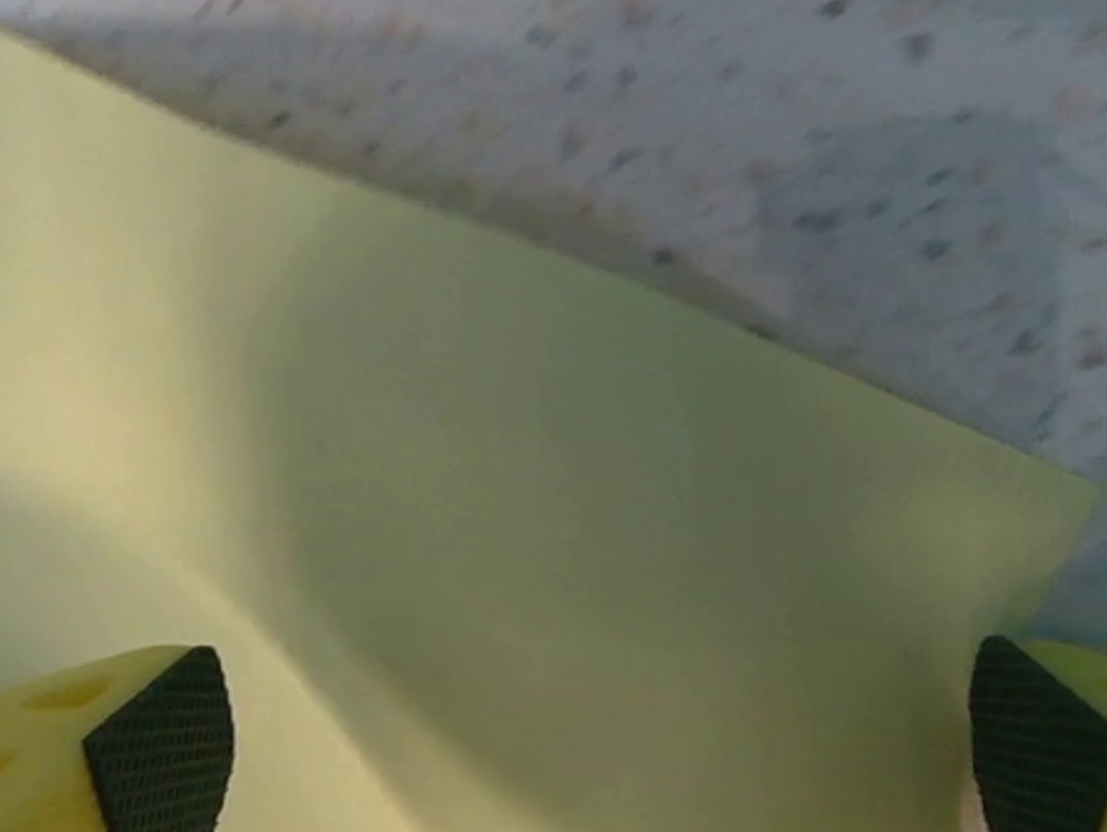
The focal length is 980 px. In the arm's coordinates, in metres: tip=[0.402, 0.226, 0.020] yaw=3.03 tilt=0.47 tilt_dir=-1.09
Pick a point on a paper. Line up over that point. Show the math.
Paper: pixel (596, 602)
Going straight down, the gripper lands at: (624, 648)
Gap right in the picture ≈ -0.004 m
Gap up in the picture ≈ 0.006 m
Picture right, in the arm's axes = (cos(yaw), sin(yaw)) = (cos(3.03), sin(3.03)) = (-0.994, 0.111)
Picture up, in the arm's axes = (-sin(yaw), cos(yaw)) = (-0.111, -0.994)
Move = gap right × picture right + gap up × picture up = -0.004 × (-0.994, 0.111) + 0.006 × (-0.111, -0.994) = (0.003, -0.006) m
Goal = tip + move = (0.402, 0.226) + (0.003, -0.006) = (0.405, 0.220) m
Distance to move = √(0.003² + (-0.006)²) = 0.007 m
Lined up already (within 0.02 m)? 0.007 < 0.02, so yes
